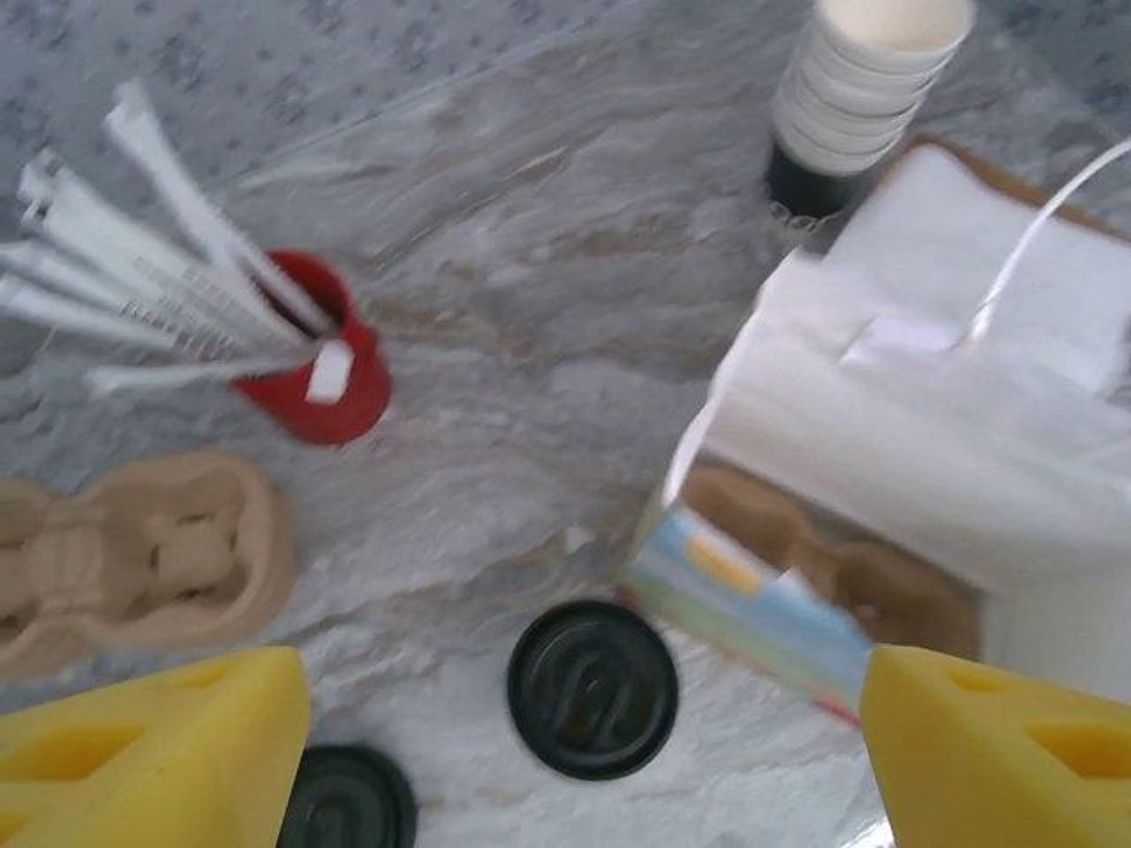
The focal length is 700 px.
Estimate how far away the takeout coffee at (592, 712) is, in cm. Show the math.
Physical span: about 8.4 cm
Edges: (592, 601), (592, 779)
Apparent span = 779 - 601 = 178 px
Distance = focal length * physical span / apparent span = 700 * 8.4 / 178 = 33.0 cm
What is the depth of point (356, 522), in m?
0.49
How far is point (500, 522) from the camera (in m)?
0.49
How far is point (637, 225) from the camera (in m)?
0.57
